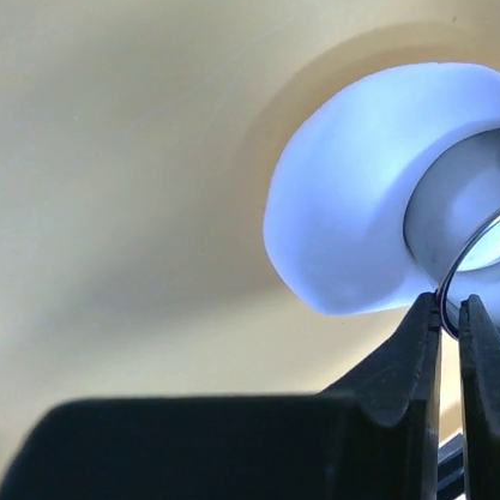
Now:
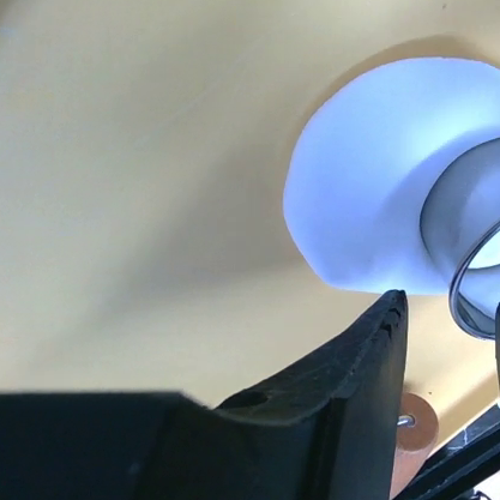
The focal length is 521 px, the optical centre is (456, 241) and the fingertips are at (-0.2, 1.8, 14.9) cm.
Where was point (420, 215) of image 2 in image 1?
[403, 223]
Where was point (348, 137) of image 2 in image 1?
[337, 144]
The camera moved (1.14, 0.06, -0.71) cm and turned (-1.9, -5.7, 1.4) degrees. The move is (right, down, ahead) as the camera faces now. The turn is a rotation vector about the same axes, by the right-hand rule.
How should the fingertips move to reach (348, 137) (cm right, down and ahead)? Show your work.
Match in image 1: (337, 144)
Lens distortion: small
Without the rotation = (337, 144) rotated by (1.9, 5.7, -1.4) degrees = (387, 130)
Shift in x = 387 - 348 = 39 px
Pixels from centre = 387 - 456 = -69 px
Depth = (focal length * move right - pixels from centre * move ahead) / shift = (521 * 1.14 - (-69) * (-0.71)) / 39 = (593.94 - 48.99) / 39 = 544.95 / 39 = 14.0 cm
Right of the camera = (x - centre x) * depth / focal length = (348 - 456) * 14.0 / 521 = -2.9 cm
Down from the camera = (y - centre y) * depth / focal length = (137 - 241) * 14.0 / 521 = -2.8 cm
Offset = (right, down, depth) - fingertips = (-2.9, -2.8, 14.0) - (-0.2, 1.8, 14.9) = (-2.7, -4.6, -0.9) cm
Between the fingers? no
